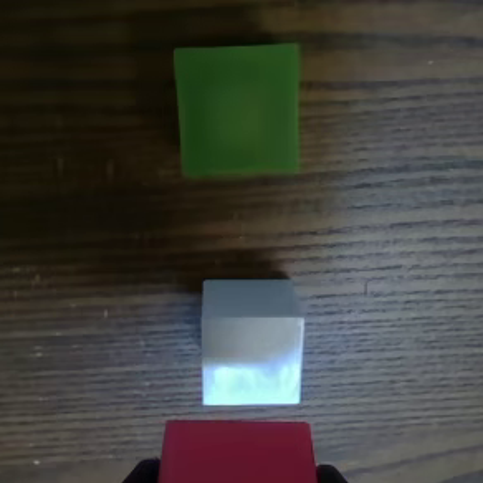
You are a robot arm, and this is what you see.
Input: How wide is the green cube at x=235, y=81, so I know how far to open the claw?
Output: Around 2.5 cm across.
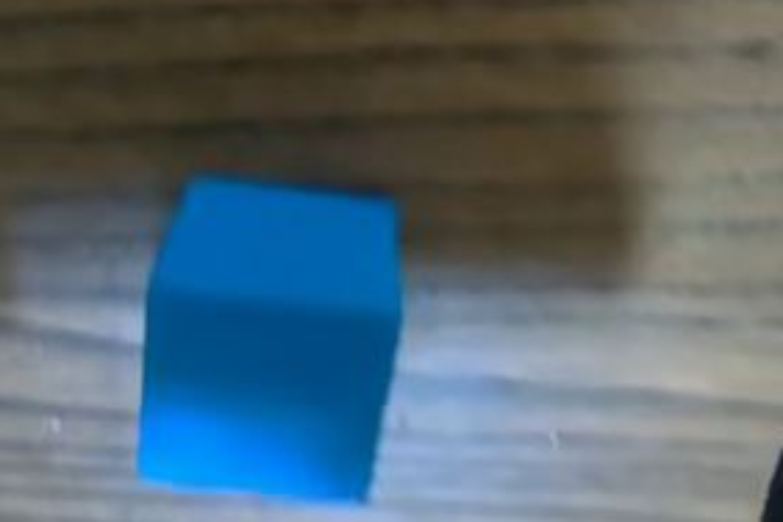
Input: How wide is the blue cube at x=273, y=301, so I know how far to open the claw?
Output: Around 2.5 cm across.
